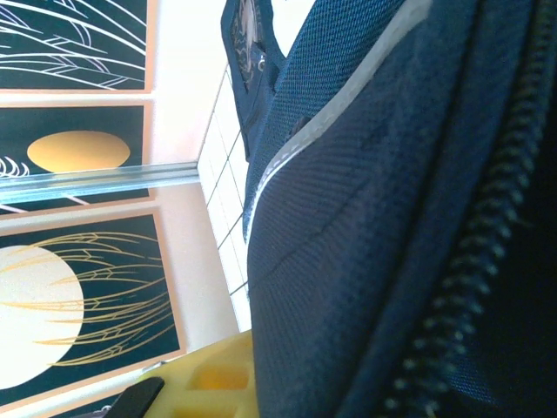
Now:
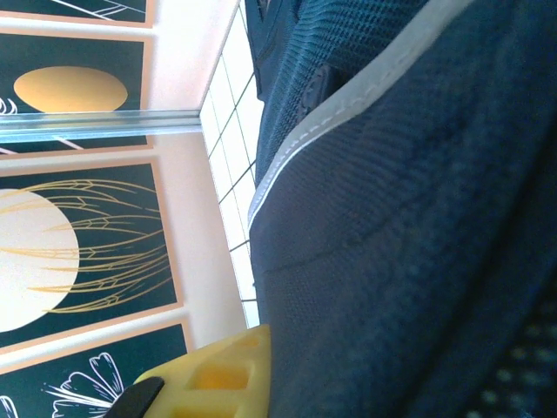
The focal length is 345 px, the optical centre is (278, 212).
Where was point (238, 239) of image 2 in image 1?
[236, 282]
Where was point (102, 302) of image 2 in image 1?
[105, 353]
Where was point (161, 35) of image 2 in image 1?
[159, 99]
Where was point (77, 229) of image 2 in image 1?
[82, 281]
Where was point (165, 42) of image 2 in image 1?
[163, 105]
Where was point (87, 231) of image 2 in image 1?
[92, 282]
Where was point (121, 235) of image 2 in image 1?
[125, 284]
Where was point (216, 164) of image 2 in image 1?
[213, 210]
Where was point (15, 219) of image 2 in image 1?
[23, 274]
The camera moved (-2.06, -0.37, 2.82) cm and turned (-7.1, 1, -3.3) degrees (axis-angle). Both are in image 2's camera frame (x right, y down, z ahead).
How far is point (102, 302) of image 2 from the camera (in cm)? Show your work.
Same point in image 1: (105, 353)
Lens distortion: small
Without the rotation = (105, 353) rotated by (7.1, -1, 3.3) degrees = (98, 296)
Disparity in y = 296 - 302 = -6 px, too small to triangulate
Depth ≈ 65.0 cm
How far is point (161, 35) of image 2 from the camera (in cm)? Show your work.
Same point in image 1: (159, 99)
Lens distortion: small
Without the rotation = (159, 99) rotated by (7.1, -1, 3.3) degrees = (154, 41)
Disparity in x = 154 - 161 = -7 px, too small to triangulate
Depth ≈ 53.5 cm
